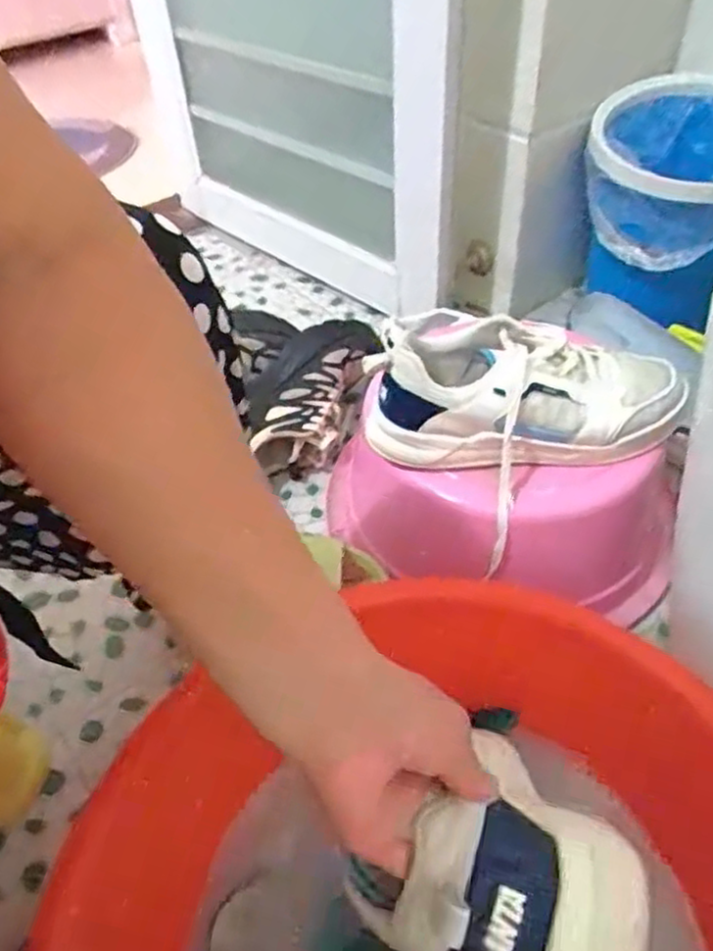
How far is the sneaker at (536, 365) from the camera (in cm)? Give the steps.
Opposite edges: (364, 404), (685, 404)
Actual span parallel to the image plane ≈ 28.8 cm
Apparent span = 685 − 364 = 321 px
Focal length ≈ 690 px
Distance = focal length × actual span / apparent span = 690 × 28.8 / 321 = 61.9 cm
